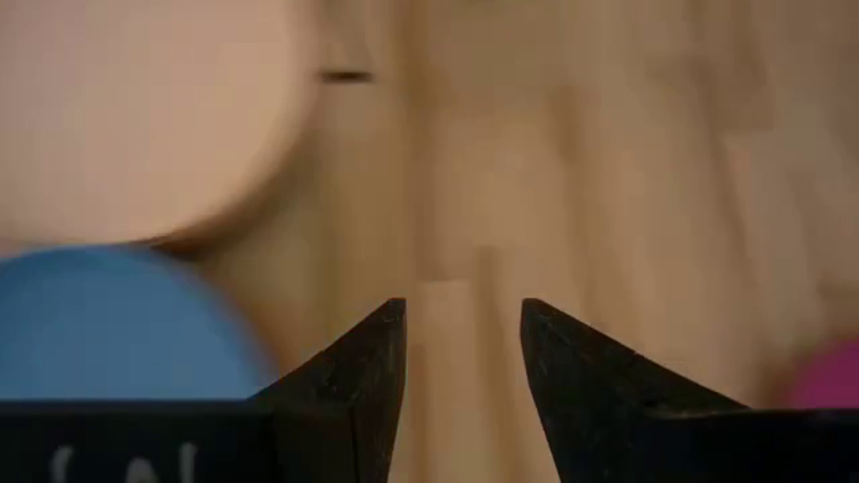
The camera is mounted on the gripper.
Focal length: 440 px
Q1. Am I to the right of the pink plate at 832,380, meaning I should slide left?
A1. No.

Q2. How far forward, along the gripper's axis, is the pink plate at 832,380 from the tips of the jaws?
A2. 168 mm.

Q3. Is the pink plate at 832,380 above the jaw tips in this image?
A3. No.

